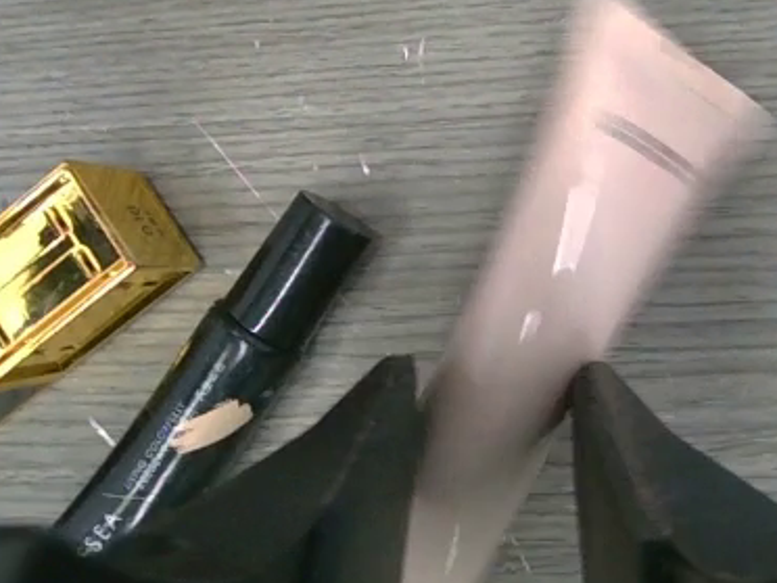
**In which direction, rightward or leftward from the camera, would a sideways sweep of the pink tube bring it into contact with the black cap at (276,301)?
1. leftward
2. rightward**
1

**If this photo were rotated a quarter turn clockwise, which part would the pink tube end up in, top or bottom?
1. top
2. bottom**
2

